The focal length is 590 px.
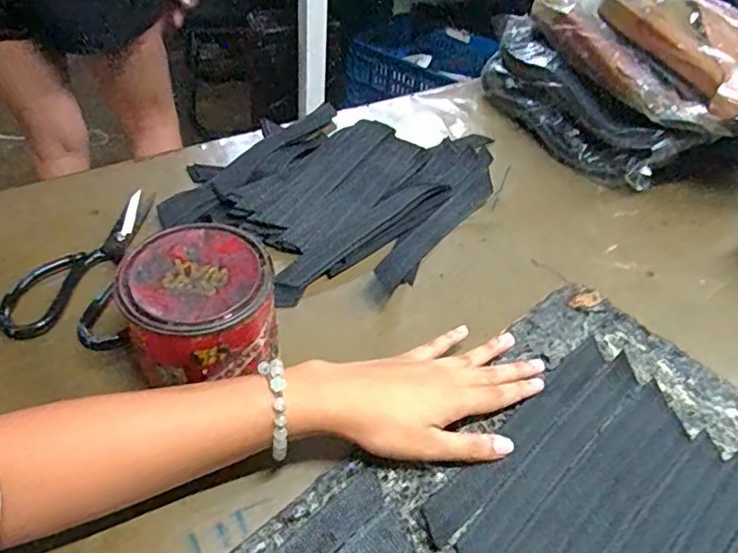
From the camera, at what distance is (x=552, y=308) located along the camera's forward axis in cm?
50.7

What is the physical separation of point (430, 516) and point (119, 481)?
0.609 feet

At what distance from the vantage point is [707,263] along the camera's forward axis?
1.890 feet

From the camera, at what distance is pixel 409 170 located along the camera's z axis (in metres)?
0.621

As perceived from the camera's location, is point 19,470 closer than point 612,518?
Yes

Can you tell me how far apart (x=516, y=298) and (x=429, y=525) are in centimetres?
22.5

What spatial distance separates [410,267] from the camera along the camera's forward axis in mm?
536

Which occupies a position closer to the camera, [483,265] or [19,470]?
[19,470]

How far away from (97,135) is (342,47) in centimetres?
68.8

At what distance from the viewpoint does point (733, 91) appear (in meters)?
0.571

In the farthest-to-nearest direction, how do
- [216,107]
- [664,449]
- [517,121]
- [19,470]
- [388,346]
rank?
[216,107] > [517,121] > [388,346] > [664,449] > [19,470]

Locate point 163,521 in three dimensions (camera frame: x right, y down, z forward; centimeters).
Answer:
(-12.8, 15.2, 36.3)

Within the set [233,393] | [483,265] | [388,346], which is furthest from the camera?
[483,265]

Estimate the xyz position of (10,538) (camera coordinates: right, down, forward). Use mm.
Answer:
(-194, 142, 317)

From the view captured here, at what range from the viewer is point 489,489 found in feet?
1.243

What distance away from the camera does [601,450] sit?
40.5 cm

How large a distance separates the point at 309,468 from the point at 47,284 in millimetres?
272

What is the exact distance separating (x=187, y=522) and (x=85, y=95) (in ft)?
3.267

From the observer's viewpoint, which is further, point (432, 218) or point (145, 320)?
point (432, 218)

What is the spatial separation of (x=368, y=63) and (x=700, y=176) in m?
1.480

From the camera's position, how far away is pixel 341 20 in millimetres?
1469

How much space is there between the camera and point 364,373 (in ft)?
1.250

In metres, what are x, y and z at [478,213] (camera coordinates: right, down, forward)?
(0.112, -0.064, 0.597)
